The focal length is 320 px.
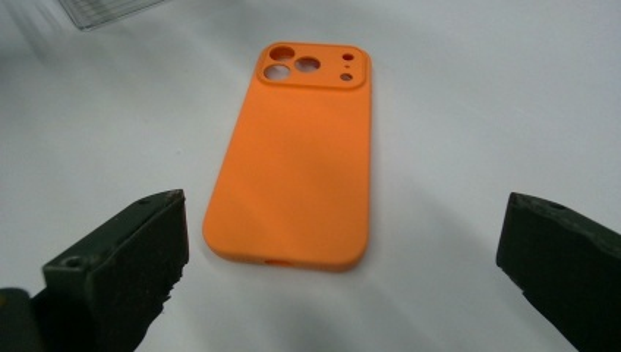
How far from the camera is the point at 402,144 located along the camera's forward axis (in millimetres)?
181

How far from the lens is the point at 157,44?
0.24 m

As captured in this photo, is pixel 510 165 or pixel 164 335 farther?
pixel 510 165

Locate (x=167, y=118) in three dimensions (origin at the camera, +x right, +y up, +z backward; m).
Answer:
(-0.089, 0.036, -0.197)

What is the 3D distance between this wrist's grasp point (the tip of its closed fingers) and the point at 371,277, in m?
0.05

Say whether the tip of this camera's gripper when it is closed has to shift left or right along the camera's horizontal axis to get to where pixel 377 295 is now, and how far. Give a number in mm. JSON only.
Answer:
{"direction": "right", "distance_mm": 19}

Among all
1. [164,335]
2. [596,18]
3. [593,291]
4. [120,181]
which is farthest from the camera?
[596,18]

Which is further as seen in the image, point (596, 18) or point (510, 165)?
point (596, 18)

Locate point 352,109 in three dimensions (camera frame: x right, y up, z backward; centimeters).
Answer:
(2.4, 3.8, -18.1)

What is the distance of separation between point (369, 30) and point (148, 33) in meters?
0.17

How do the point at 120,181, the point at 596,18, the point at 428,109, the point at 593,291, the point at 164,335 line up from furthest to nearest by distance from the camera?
1. the point at 596,18
2. the point at 428,109
3. the point at 120,181
4. the point at 164,335
5. the point at 593,291

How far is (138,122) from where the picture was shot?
0.20 meters

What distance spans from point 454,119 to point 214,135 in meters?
0.14

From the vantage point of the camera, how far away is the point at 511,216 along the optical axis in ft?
0.27

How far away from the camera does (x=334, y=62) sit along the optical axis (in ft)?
0.66

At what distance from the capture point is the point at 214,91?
210 mm

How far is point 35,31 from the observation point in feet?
0.84

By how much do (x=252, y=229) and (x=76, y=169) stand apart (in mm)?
114

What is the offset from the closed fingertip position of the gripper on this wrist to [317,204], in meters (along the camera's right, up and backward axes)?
(-0.006, -0.007, -0.035)

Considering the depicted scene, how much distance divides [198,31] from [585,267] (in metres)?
0.27

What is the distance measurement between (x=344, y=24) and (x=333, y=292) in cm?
20.7

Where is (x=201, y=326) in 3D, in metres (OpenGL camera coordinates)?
(-0.045, -0.061, -0.129)

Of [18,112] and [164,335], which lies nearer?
[164,335]

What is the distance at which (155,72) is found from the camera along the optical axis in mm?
223

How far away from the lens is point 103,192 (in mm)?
167

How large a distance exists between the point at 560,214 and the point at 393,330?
8.0cm

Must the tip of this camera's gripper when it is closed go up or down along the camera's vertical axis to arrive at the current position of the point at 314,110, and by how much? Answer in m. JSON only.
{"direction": "up", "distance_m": 0.044}
